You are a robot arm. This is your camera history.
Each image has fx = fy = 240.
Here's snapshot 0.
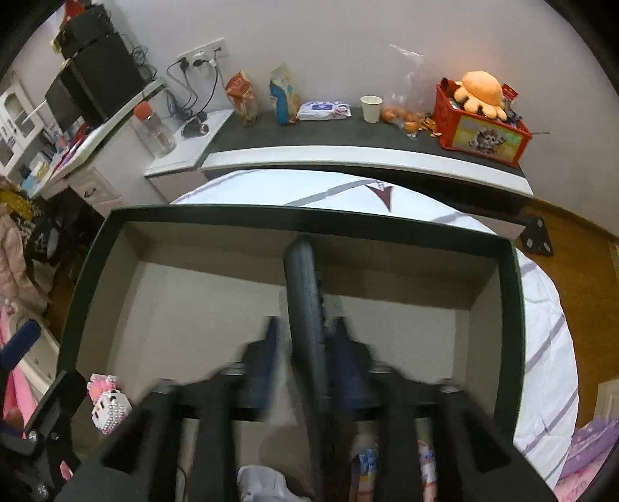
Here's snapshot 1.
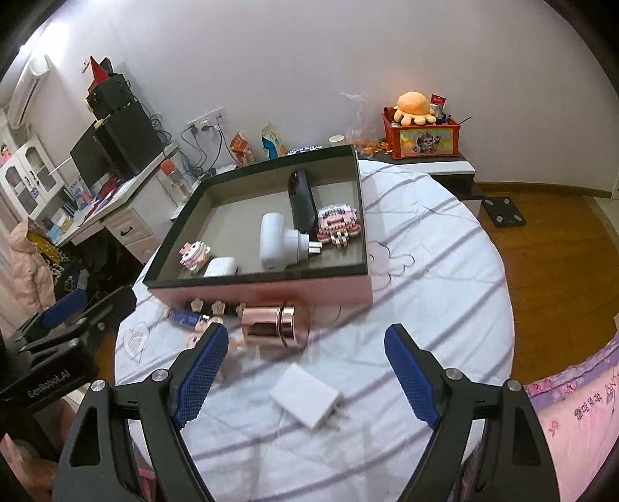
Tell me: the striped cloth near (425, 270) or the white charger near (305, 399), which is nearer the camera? The white charger
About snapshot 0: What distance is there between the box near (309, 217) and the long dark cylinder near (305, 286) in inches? 1.3 in
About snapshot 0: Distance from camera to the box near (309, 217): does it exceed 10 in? No
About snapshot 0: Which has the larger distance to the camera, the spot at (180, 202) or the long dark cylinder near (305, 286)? The spot at (180, 202)
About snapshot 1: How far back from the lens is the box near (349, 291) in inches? 8.3 in
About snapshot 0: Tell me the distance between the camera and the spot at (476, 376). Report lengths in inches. 3.7 in
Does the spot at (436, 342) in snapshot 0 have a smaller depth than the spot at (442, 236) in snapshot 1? Yes
